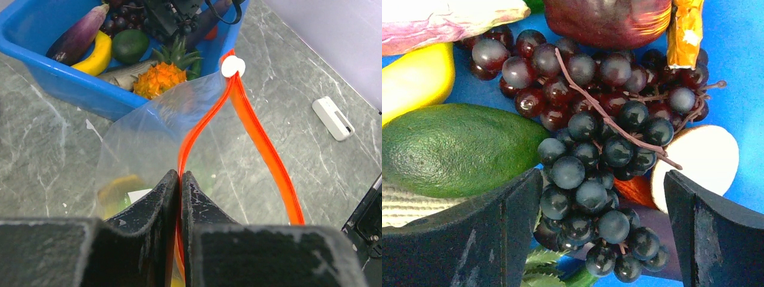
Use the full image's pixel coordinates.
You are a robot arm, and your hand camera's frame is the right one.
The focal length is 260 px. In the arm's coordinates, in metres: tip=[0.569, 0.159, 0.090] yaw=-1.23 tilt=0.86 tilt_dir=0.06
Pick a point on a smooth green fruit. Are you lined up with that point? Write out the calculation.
Smooth green fruit: at (454, 146)
Going straight down, the gripper lands at: (602, 174)
Offset right in the image ~ -0.080 m
Offset up in the image ~ 0.017 m
Image right, in the arm's axes = (cos(yaw), sin(yaw)) = (cos(-1.23), sin(-1.23)) = (0.334, -0.942)
Image up, in the arm's axes = (-sin(yaw), cos(yaw)) = (0.942, 0.334)
Move = offset right * image right + offset up * image up = -0.080 * (0.334, -0.942) + 0.017 * (0.942, 0.334) = (-0.011, 0.081) m
Goal = tip + move = (0.569, 0.159) + (-0.011, 0.081) = (0.558, 0.240) m
Length of the move = sqrt((-0.011)**2 + 0.081**2) = 0.082 m
Lined up (within 0.02 m)? 0.082 >= 0.02, so no
